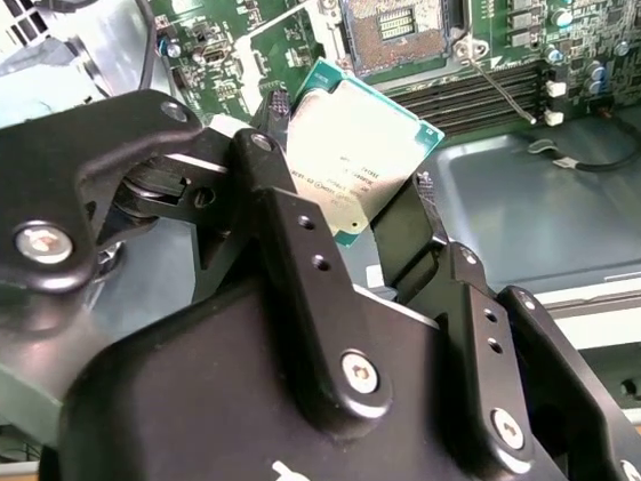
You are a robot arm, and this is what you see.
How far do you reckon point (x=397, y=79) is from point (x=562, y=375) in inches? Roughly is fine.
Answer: It comes to 9 inches.
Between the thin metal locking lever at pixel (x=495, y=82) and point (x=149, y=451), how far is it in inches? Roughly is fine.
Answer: About 12 inches apart.
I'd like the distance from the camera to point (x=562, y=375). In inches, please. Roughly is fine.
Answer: It's roughly 4 inches from the lens.
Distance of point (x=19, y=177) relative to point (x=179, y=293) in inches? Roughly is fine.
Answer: It's about 9 inches.
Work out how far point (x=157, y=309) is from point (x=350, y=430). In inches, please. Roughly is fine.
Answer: About 9 inches apart.
